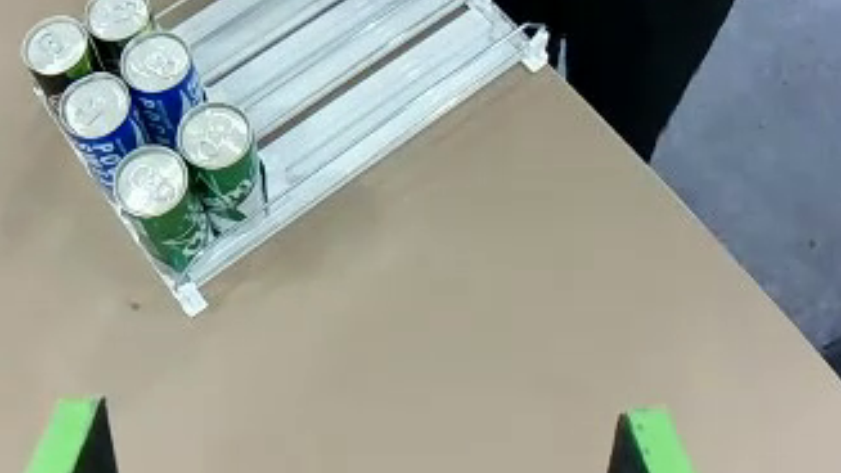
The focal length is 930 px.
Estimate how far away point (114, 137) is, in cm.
63.4
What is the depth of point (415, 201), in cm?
75.2
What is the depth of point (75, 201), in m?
0.758
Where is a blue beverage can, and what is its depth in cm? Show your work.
Location: (155, 62)
Edges: (134, 99), (196, 74)
Size in pixels = sqrt((196 - 134)^2 + (99 - 74)^2) = 67 px
Real size ≈ 4.8 cm
Distance from the camera = focal length * real size / size in pixels = 930 * 4.8 / 67 = 66.6 cm
